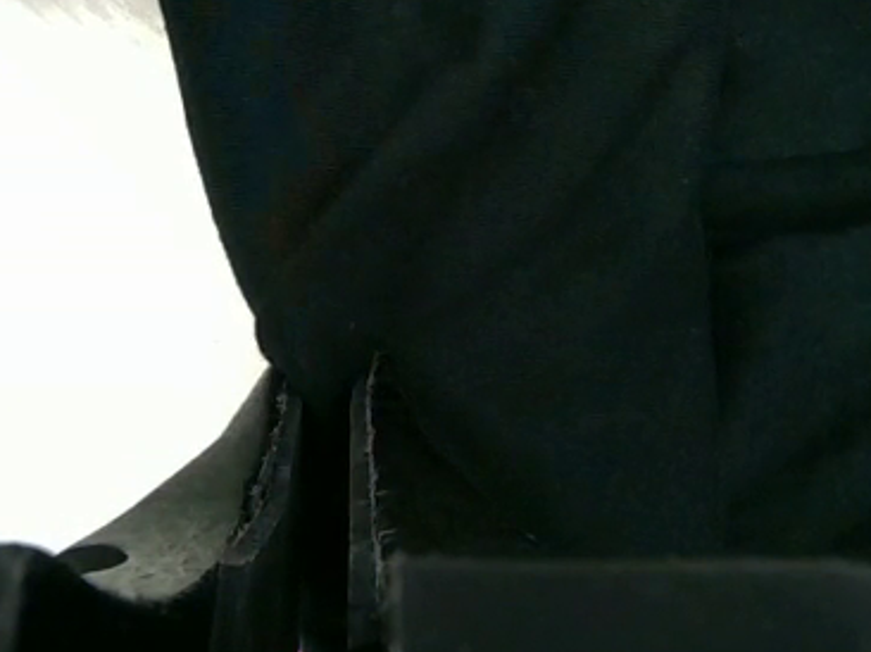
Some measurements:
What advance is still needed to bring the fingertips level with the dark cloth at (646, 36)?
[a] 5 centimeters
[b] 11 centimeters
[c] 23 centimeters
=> a
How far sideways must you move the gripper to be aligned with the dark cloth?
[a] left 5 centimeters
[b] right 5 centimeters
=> b
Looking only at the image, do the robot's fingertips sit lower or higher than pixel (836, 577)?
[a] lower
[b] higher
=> b
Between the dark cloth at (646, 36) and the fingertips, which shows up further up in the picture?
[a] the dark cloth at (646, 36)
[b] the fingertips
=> a
